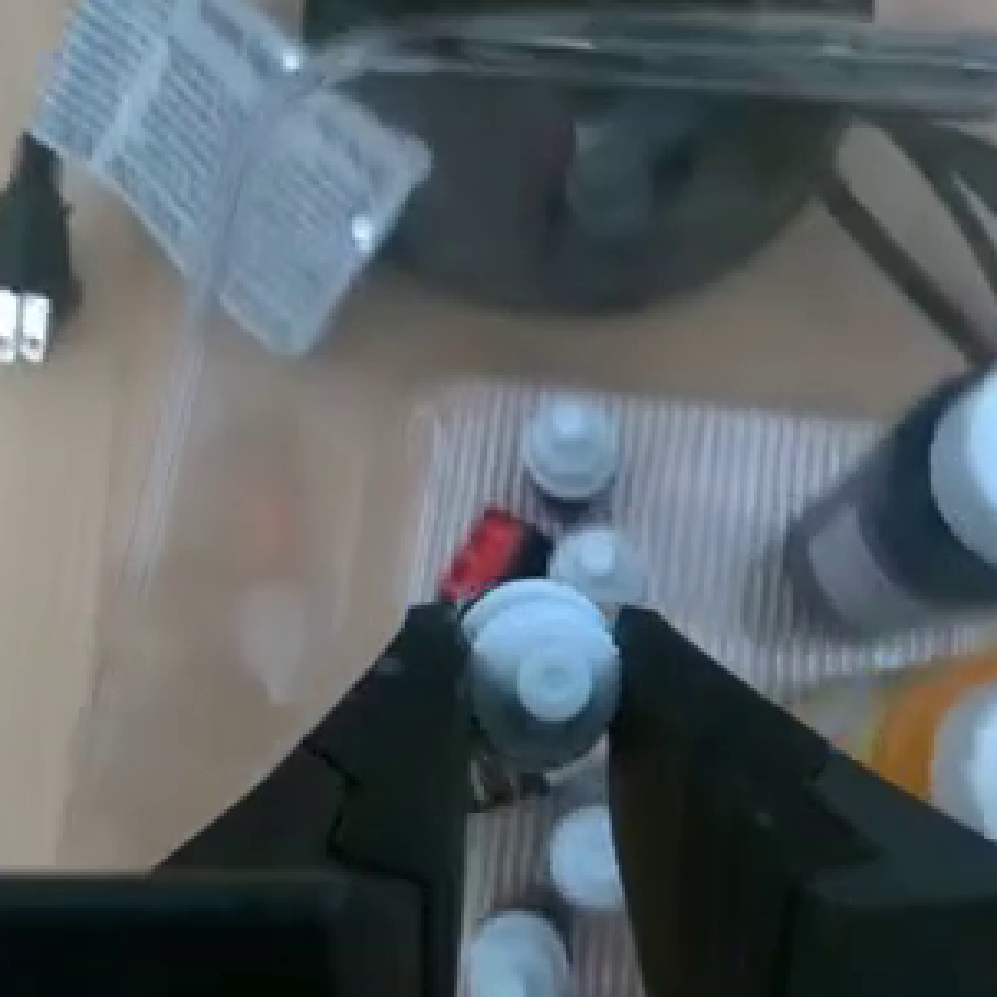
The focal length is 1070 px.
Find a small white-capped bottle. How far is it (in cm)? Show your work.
Pixel: (597, 561)
Edges: (559, 540), (645, 589)
Apparent size = √((645 - 559)² + (589 - 540)²) = 99 px
True size ≈ 1.9 cm
Distance = focal length × true size / apparent size = 1070 × 1.9 / 99 = 20.5 cm
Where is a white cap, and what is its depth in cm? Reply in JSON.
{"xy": [514, 952], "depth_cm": 18.9}
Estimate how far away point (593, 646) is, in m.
0.098
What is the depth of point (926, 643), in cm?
22.2
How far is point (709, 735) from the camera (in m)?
0.078
